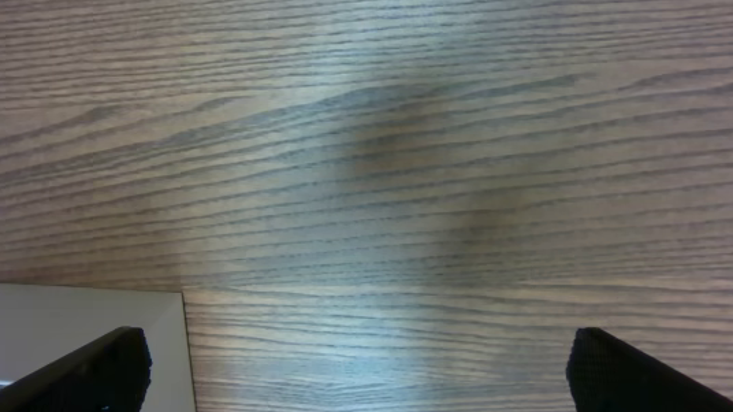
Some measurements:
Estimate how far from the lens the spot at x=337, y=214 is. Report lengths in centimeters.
26.5
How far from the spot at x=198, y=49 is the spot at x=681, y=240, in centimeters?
29.2
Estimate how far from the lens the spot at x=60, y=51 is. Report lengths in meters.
0.247
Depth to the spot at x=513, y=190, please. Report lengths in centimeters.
25.3
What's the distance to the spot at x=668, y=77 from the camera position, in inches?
9.0
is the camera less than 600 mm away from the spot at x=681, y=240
Yes.
